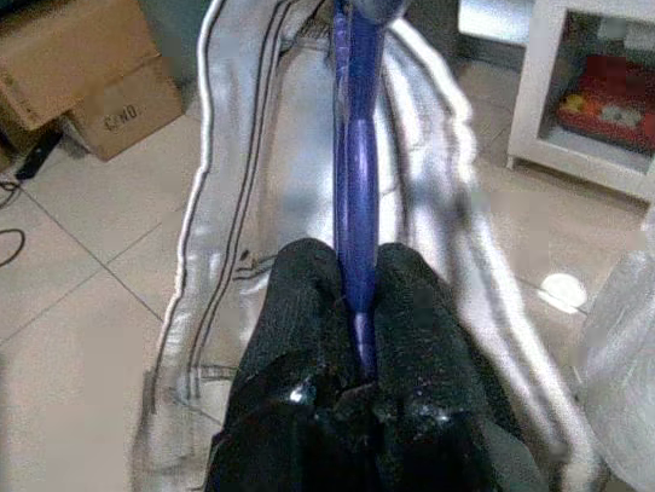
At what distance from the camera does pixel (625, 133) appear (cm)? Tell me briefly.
100.5 centimetres from the camera.
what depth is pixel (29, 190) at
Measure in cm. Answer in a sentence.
That's 136.1 centimetres.
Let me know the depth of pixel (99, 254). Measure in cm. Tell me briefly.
Estimated at 114.8 centimetres.
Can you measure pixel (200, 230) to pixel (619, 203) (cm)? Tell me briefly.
Best guess: 108.2 centimetres.
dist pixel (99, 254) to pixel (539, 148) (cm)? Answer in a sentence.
I'd say 103.3 centimetres.
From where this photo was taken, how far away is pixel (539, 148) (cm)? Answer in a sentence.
That's 104.0 centimetres.
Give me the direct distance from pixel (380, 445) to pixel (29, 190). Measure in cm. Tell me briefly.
About 156.9 centimetres, straight-line.
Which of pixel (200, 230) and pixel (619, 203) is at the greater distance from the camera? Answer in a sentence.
I think pixel (619, 203).
